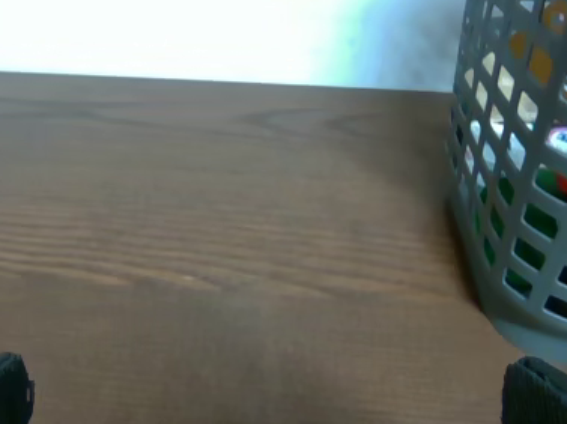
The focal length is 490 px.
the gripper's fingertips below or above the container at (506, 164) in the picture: Below.
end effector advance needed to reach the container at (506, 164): 18 centimeters.
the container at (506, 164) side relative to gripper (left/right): Right.
